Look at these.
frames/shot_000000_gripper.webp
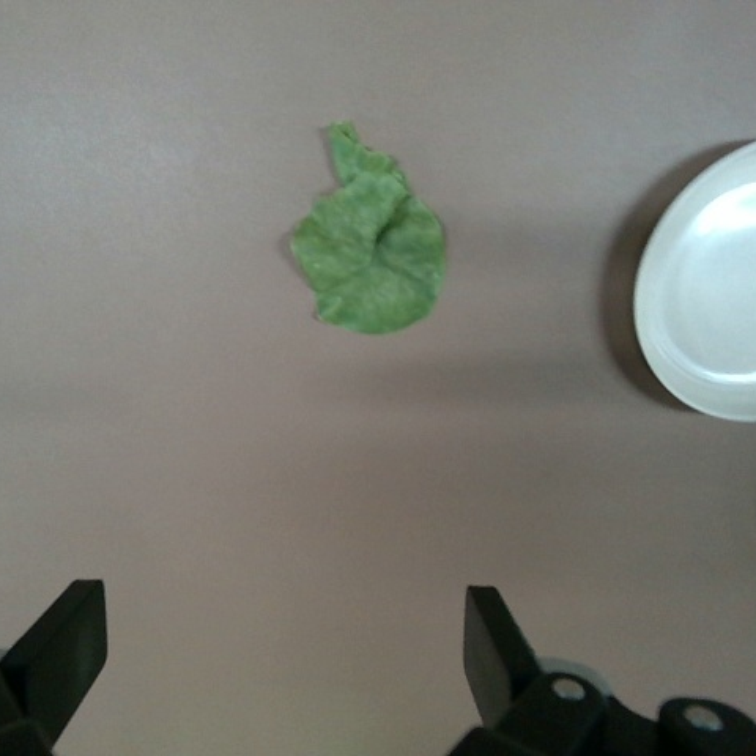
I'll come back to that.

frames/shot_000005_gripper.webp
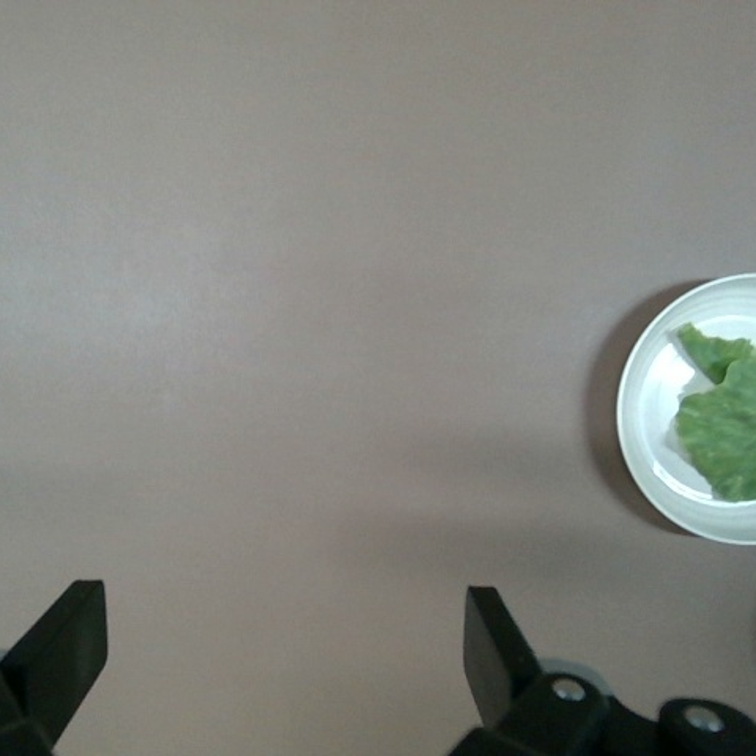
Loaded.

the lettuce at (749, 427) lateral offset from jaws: Right: 32 cm
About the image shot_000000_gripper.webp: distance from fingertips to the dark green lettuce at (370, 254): 30 cm
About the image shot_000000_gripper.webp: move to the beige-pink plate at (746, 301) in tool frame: Right: 31 cm, up: 10 cm, forward: 28 cm
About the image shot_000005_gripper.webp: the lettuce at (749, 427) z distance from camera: 44 cm
